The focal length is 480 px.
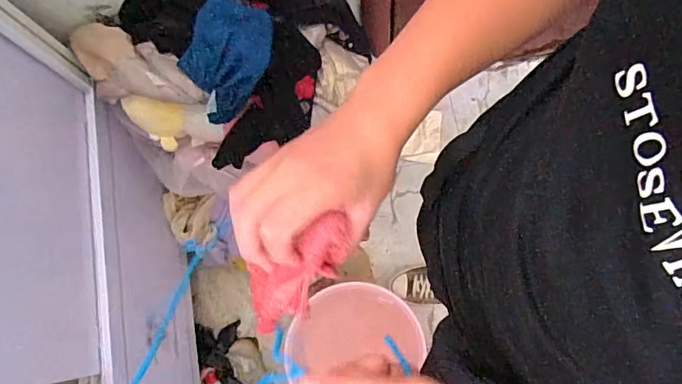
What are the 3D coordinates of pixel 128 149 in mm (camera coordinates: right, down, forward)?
(-479, -94, 1140)

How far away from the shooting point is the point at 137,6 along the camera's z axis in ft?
3.129

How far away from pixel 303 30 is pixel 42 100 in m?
0.507

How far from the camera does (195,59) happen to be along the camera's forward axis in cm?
85.6

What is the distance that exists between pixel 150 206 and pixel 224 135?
1.184 ft

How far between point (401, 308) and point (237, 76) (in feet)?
2.356

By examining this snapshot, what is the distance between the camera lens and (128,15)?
96.1 cm

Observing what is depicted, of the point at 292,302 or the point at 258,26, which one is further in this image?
the point at 258,26

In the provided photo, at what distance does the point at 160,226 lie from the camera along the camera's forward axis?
4.068ft

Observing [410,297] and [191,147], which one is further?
[410,297]

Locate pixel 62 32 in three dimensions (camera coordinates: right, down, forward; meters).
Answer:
(-0.531, -0.304, 0.980)

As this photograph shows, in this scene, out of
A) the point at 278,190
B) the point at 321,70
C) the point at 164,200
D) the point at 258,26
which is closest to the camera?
the point at 278,190

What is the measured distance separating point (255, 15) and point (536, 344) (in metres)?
0.727

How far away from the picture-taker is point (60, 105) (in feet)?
3.234

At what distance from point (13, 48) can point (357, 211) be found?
0.781 meters

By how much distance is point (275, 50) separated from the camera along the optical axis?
0.912 meters

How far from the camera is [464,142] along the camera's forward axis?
18.15 inches

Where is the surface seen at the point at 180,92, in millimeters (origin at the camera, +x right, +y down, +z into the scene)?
(-287, -178, 899)

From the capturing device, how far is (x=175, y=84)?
0.888m

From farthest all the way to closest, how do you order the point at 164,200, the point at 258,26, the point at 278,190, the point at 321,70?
1. the point at 164,200
2. the point at 321,70
3. the point at 258,26
4. the point at 278,190

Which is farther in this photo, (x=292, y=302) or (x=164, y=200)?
(x=164, y=200)

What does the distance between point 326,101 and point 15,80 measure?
54.9 cm

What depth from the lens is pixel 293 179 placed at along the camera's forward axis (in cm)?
35.2
